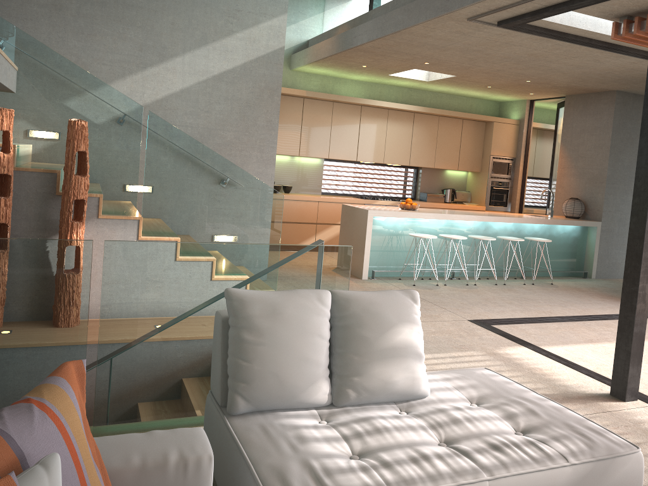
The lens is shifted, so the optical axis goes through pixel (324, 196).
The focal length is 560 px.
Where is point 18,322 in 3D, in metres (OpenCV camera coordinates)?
(-1.41, 0.58, 2.57)

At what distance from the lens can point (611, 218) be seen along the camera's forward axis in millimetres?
8832

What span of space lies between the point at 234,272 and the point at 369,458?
1253 millimetres

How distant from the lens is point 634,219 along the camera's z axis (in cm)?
380

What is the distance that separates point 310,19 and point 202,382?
7584mm

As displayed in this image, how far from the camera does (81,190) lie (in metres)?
4.33

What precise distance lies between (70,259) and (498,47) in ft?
17.7

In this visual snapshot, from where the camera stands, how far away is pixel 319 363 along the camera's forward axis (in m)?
2.38

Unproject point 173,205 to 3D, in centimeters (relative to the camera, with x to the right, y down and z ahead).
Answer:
(-131, 8, 488)

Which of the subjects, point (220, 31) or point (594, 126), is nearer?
point (220, 31)

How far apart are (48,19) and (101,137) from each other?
5.97 ft

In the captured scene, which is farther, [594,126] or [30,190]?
[594,126]

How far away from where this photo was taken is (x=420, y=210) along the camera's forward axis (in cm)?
789

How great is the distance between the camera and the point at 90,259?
2.67m

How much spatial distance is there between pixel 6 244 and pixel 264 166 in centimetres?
413

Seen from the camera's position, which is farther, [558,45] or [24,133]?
[558,45]

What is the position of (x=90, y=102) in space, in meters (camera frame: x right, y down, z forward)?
(-1.90, -0.76, 4.55)

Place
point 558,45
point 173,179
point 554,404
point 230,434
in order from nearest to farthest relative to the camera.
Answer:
1. point 230,434
2. point 554,404
3. point 173,179
4. point 558,45

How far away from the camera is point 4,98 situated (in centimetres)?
432

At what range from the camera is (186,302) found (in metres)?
2.87

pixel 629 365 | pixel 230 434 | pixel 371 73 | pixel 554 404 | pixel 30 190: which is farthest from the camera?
pixel 371 73

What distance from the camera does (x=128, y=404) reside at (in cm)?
280

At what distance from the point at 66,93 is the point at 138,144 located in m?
0.68
